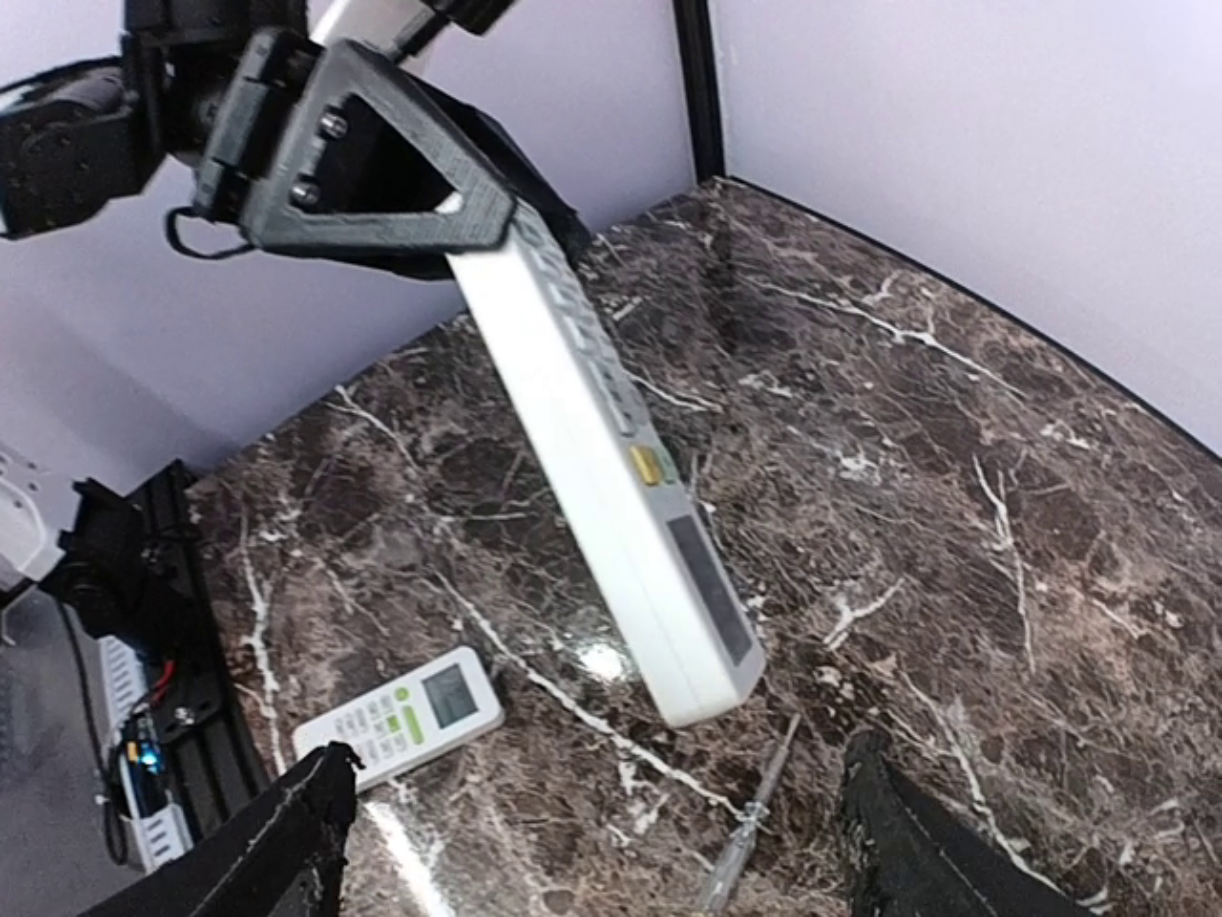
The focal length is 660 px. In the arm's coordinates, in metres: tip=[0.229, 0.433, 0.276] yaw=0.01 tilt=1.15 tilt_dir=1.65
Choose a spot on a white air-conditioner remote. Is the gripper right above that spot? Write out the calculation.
White air-conditioner remote: pixel (659, 574)
Going straight down, the gripper lands at: (673, 881)
Error right in the picture ≈ 0.010 m, after correcting for the viewing angle (in raw pixels, the point is left of the landing spot)
Error up in the picture ≈ 0.050 m
Picture right, in the arm's axes = (cos(yaw), sin(yaw)) = (cos(0.01), sin(0.01)) = (1.000, 0.010)
Picture up, in the arm's axes = (-sin(yaw), cos(yaw)) = (-0.010, 1.000)
Move = error right × picture right + error up × picture up = 0.010 × (1.000, 0.010) + 0.050 × (-0.010, 1.000) = (0.009, 0.050) m
Goal = tip + move = (0.229, 0.433) + (0.009, 0.050) = (0.238, 0.483) m
Distance to move = √(0.009² + 0.050²) = 0.051 m
Lined up (within 0.02 m)? 0.051 ≥ 0.02, so no
